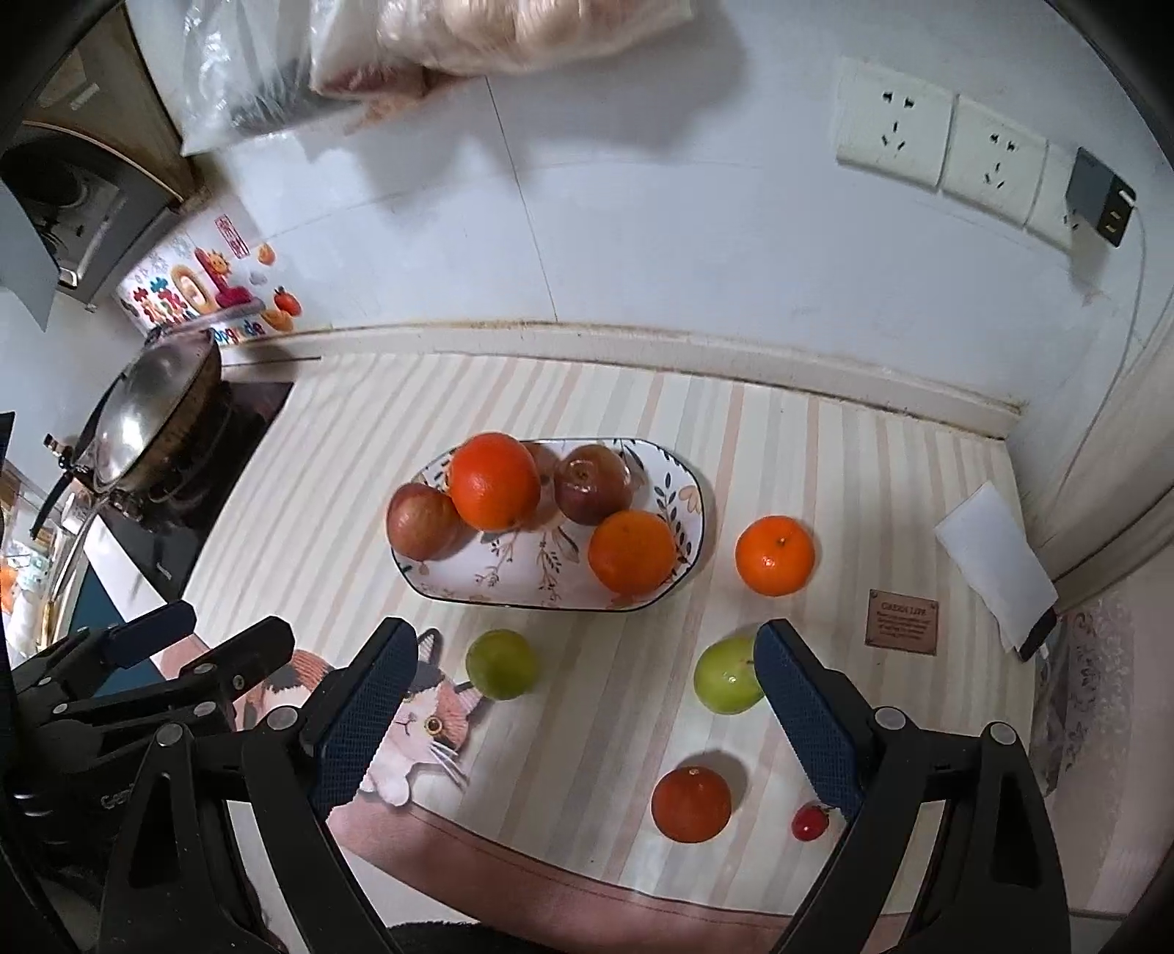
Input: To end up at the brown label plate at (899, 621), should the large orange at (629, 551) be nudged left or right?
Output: right
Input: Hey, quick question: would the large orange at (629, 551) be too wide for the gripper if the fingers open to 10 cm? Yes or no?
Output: No.
